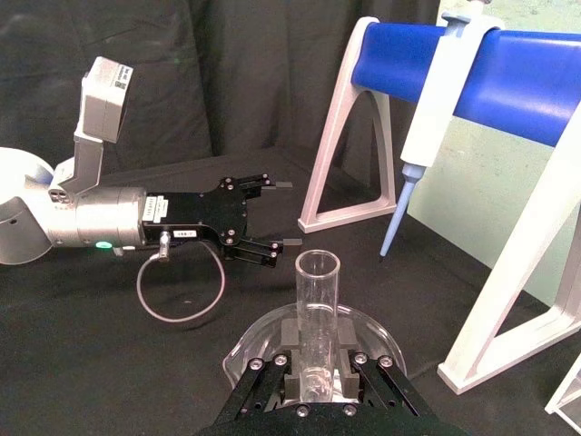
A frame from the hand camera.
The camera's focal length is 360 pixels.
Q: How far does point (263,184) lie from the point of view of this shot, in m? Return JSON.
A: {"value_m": 0.386}
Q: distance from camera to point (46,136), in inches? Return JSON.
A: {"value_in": 25.1}
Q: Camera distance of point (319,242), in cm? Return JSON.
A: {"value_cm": 50.0}
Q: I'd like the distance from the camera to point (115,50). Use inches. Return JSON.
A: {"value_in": 23.7}
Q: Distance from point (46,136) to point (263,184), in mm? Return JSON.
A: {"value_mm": 493}
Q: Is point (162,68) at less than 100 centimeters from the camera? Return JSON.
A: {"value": true}
